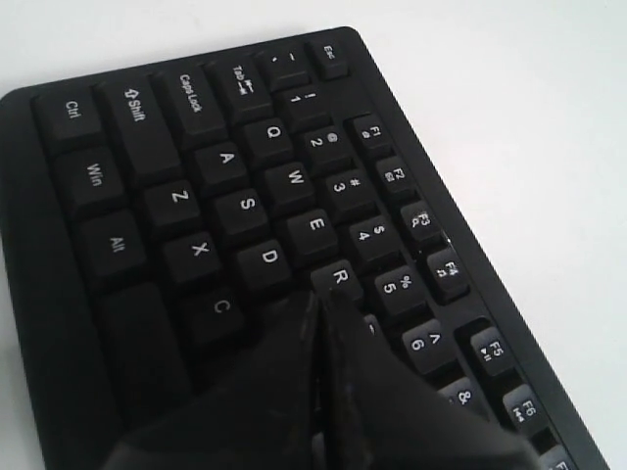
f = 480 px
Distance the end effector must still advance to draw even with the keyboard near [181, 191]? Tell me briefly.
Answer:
Estimated 0.047 meters.
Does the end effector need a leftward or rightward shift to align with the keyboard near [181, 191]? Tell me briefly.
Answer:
Going by the photo, left.
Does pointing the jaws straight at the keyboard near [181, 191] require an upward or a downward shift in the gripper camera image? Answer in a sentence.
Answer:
Camera frame says up.
